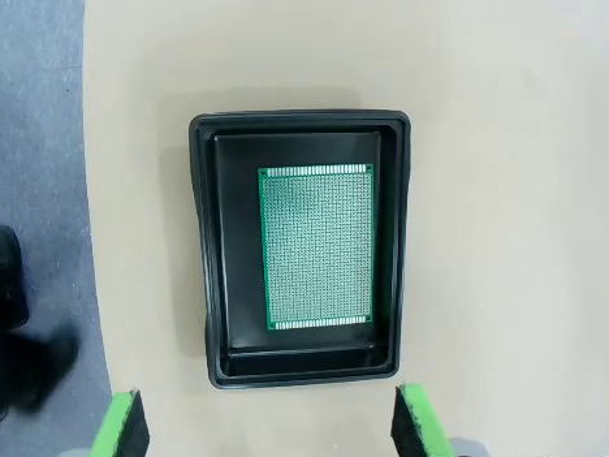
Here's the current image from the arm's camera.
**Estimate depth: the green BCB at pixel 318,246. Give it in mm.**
That's 331 mm.

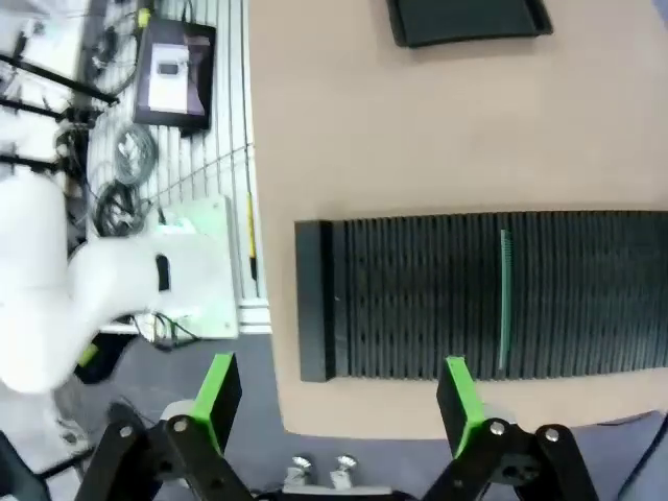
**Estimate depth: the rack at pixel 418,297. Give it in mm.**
That's 388 mm.

